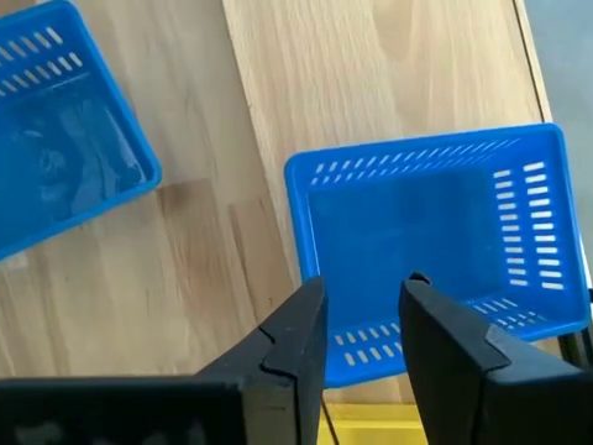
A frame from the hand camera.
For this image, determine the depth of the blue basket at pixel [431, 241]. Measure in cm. approx. 26.1 centimeters
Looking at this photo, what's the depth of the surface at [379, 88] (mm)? approx. 262 millimeters
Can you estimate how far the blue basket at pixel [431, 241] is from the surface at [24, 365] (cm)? approx. 27.8 centimeters
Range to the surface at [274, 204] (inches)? approx. 9.8 inches
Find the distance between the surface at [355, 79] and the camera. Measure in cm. approx. 26.0 centimeters
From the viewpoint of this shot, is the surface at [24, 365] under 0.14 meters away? no
